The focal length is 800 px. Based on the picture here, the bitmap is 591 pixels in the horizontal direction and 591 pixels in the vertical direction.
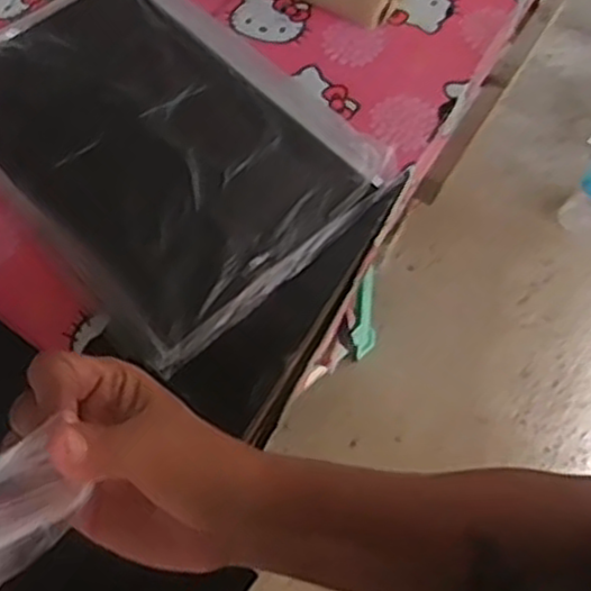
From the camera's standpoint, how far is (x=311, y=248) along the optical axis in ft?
2.356

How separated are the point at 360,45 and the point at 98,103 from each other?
29.3cm

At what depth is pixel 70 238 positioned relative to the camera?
0.670 m

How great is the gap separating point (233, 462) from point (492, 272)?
154.9cm

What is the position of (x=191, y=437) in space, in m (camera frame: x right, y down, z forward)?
(-0.048, 0.062, 0.371)

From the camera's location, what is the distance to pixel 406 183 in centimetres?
77.1

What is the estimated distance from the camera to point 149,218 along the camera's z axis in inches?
27.62

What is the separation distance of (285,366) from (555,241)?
54.53 inches

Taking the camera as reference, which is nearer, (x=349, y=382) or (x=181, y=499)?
(x=181, y=499)

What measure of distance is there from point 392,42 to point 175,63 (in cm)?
24.0

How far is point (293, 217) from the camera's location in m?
0.722

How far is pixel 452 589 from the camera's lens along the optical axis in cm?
40.8

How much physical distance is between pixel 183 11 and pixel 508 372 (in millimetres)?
1147

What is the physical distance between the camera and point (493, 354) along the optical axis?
1757 millimetres

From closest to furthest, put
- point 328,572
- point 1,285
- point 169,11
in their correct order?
point 328,572
point 1,285
point 169,11

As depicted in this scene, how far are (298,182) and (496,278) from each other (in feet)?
3.897

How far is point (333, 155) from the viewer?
2.491ft

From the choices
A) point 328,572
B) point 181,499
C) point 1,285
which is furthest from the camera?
point 1,285

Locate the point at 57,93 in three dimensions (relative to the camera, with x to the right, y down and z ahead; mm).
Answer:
(-236, -200, 755)

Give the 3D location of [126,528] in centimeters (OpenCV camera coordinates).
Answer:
(-8.0, 10.6, 38.7)

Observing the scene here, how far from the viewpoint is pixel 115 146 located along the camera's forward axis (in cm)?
73.2

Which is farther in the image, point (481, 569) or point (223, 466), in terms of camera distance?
point (481, 569)

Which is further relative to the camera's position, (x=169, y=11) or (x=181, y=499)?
(x=169, y=11)
